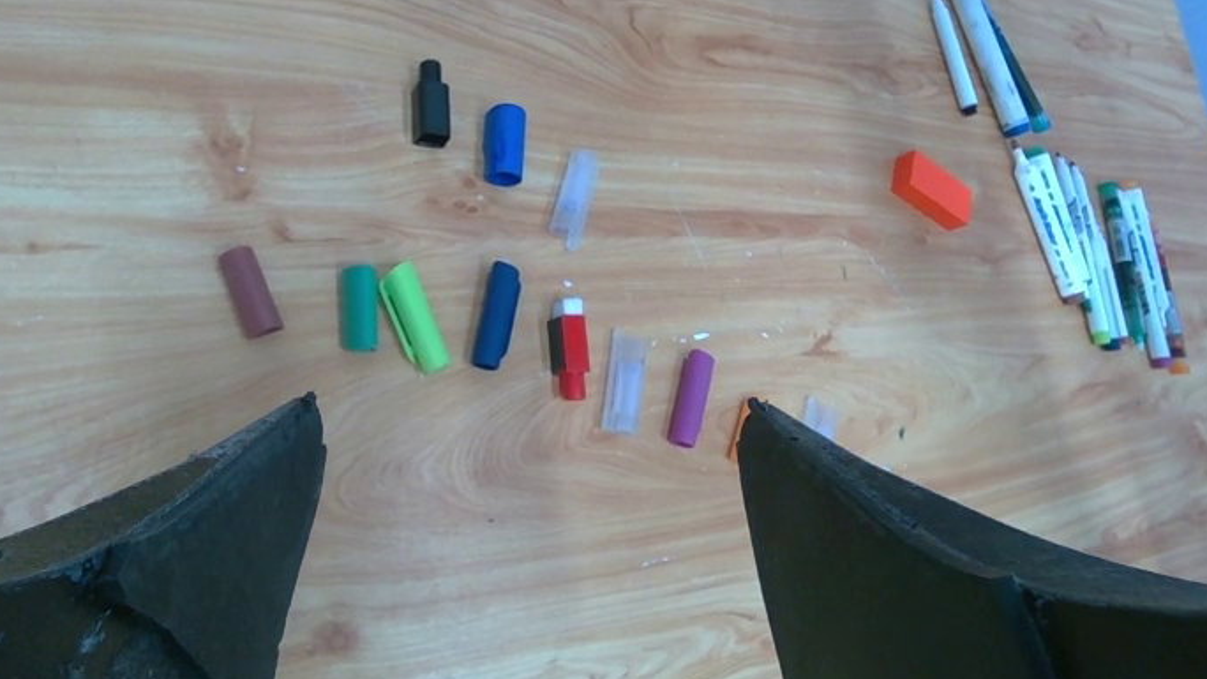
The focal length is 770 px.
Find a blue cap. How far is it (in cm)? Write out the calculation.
Position in the image: (507, 117)
Opposite edges: (501, 186), (507, 105)
Apparent size = sqrt((507 - 501)^2 + (186 - 105)^2) = 81 px
Physical size ≈ 3.3 cm
Distance from the camera = focal length * physical size / apparent size = 770 * 3.3 / 81 = 31.4 cm
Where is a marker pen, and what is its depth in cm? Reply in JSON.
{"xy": [948, 39], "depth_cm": 47.9}
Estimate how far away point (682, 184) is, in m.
0.362
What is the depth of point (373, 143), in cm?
29.7
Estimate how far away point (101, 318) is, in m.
0.242
